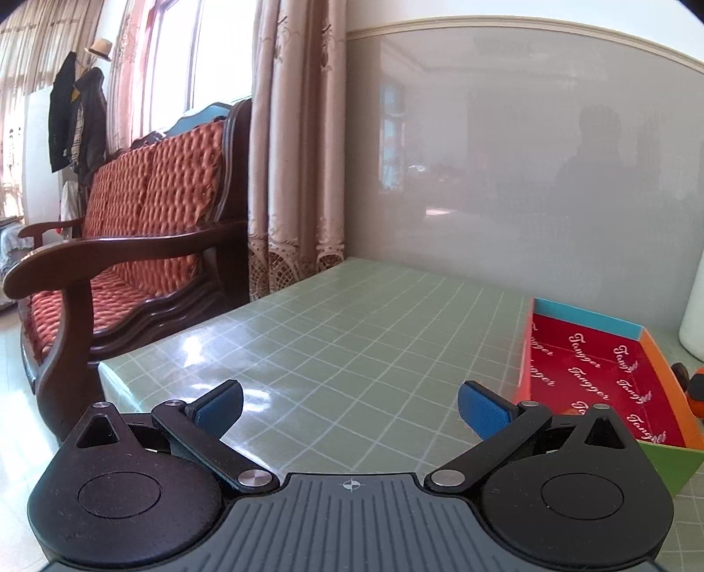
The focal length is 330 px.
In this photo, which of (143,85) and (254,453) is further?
(143,85)

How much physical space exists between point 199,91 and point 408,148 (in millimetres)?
1044

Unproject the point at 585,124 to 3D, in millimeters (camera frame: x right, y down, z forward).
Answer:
(415, -319, 408)

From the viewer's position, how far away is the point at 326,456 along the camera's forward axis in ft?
0.690

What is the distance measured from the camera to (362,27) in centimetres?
56.1

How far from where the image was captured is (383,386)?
0.953 ft

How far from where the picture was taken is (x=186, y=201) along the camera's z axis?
0.770 meters

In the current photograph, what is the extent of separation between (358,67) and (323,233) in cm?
40.2

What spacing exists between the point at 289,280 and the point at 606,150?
0.682m

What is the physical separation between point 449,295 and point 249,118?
61.7cm

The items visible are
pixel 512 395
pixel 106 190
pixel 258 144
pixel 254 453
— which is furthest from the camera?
pixel 106 190

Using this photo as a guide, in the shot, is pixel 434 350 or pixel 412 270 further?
pixel 412 270

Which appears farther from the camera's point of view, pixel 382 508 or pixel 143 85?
pixel 143 85

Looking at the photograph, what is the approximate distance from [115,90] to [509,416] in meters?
2.160

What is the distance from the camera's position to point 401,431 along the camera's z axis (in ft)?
0.783

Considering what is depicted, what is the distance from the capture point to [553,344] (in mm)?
359

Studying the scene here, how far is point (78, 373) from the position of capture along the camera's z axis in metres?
0.452

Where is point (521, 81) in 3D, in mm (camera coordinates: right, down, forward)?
(314, -413, 445)

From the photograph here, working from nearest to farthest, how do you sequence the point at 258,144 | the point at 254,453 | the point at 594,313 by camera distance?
the point at 254,453 → the point at 594,313 → the point at 258,144

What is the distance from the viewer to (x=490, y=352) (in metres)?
0.353

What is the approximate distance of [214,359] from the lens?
0.313 meters

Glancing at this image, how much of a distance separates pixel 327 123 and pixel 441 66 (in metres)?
0.267

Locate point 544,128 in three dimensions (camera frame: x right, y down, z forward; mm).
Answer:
(347, -316, 455)
